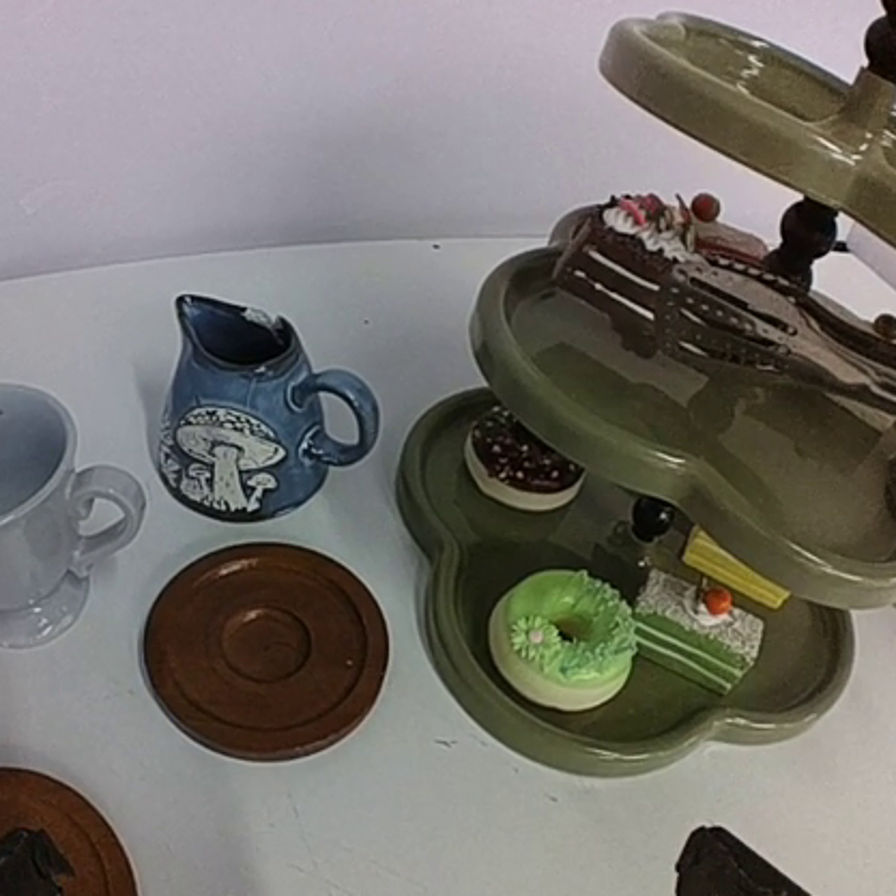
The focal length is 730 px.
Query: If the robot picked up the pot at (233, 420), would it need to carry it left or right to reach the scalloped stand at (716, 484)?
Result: Right.
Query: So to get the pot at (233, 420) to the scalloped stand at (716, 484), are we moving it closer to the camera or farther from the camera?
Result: Closer.
